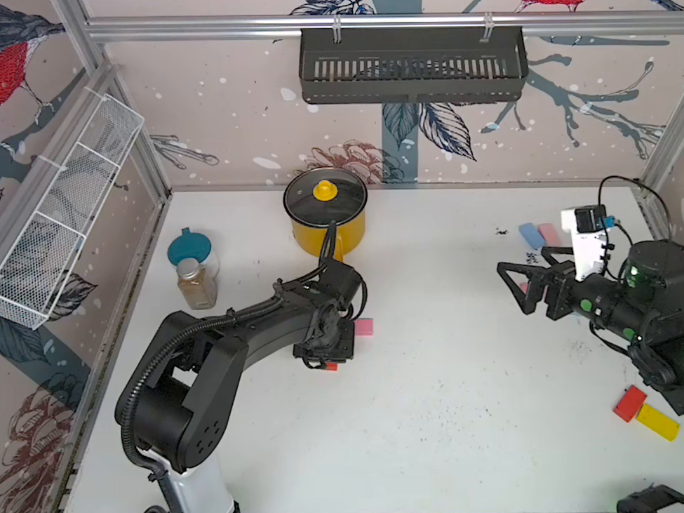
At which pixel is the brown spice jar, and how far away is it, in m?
(196, 282), 0.962 m
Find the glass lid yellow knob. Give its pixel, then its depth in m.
(319, 196), 1.035 m
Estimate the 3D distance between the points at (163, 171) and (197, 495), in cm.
87.0
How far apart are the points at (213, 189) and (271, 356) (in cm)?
75.6
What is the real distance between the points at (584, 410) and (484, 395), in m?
0.17
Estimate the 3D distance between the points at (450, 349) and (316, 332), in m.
0.35
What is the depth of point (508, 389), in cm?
92.8
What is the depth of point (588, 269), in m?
0.65
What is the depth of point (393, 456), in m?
0.84
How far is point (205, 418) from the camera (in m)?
0.48
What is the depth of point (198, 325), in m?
0.52
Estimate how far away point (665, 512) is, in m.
0.64
